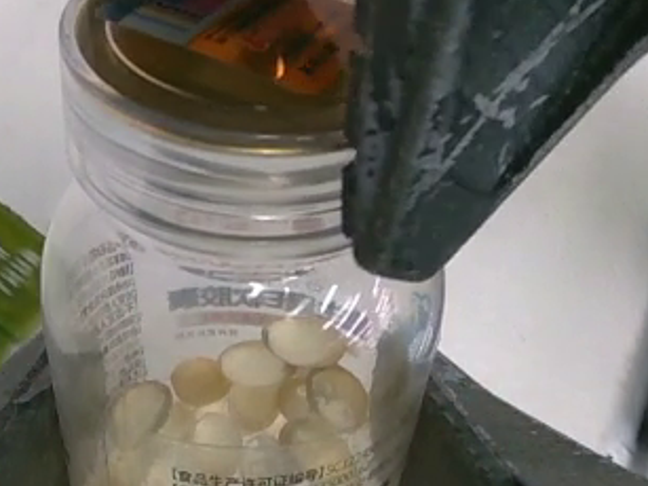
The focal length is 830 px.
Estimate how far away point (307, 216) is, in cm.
7.5
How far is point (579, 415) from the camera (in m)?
0.270
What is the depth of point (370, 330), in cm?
9.0
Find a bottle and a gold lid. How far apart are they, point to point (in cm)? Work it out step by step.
Bottle: at (241, 372), depth ≈ 8.8 cm
Gold lid: at (231, 45), depth ≈ 7.9 cm
Gap across the image ≈ 3.2 cm
Depth gap = 8.8 - 7.9 = 0.9 cm
Distance = √(gap across the image² + depth gap²) = √(3.2² + 0.9²) = 3.3 cm
